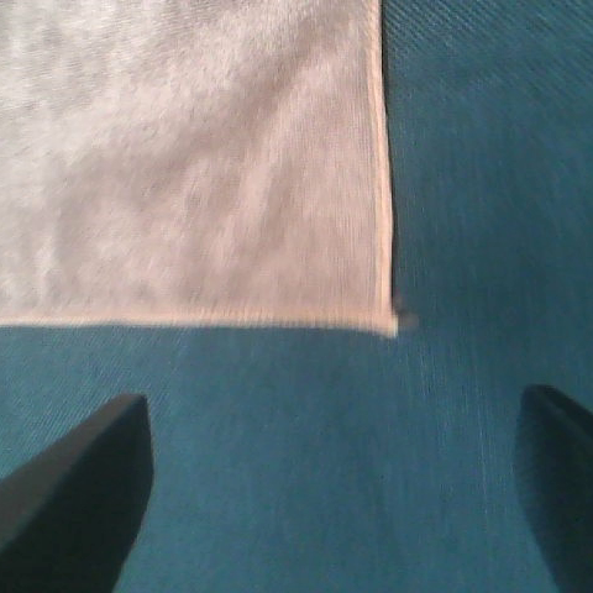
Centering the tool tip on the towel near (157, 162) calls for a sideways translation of 64 mm left.
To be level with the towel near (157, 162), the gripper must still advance 141 mm.
